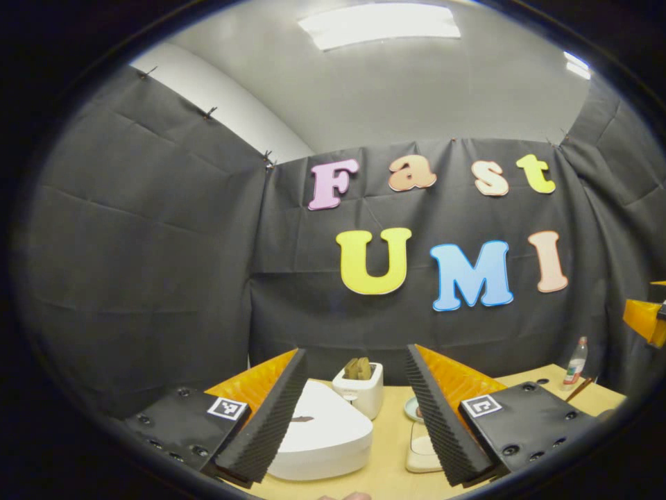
Input: Give the depth of the spot at pixel (397, 200) relative to the camera.
Output: About 993mm.
Input: the spot at pixel (312, 218) further from lens than the spot at pixel (517, 243)
Output: Yep.
Input: depth check: the spot at pixel (460, 183) vs the spot at pixel (227, 137), which is farther
Output: The spot at pixel (227, 137).
